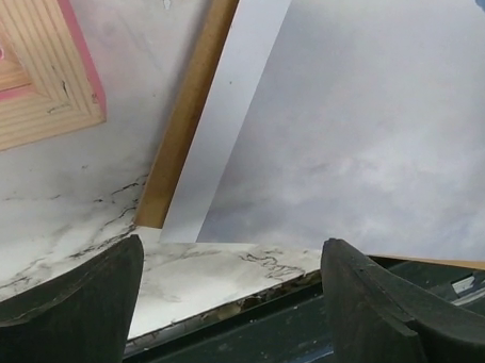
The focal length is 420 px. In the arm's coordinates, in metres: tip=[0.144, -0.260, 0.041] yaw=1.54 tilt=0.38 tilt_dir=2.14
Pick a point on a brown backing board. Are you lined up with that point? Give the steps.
Brown backing board: pixel (196, 96)
Spot straight below the gripper: (217, 209)
Gap right in the image ≈ -0.003 m
Gap up in the image ≈ 0.047 m
Image right, in the arm's axes = (cos(yaw), sin(yaw)) = (cos(1.54), sin(1.54)) = (0.031, 1.000)
Image up, in the arm's axes = (-sin(yaw), cos(yaw)) = (-1.000, 0.031)
Move = gap right * image right + gap up * image up = -0.003 * (0.031, 1.000) + 0.047 * (-1.000, 0.031) = (-0.047, -0.002) m
Target = tip + move = (0.144, -0.260) + (-0.047, -0.002) = (0.097, -0.262) m
Distance to move = sqrt((-0.047)^2 + (-0.002)^2) = 0.047 m
Lined up (within 0.02 m)? 0.047 >= 0.02, so no
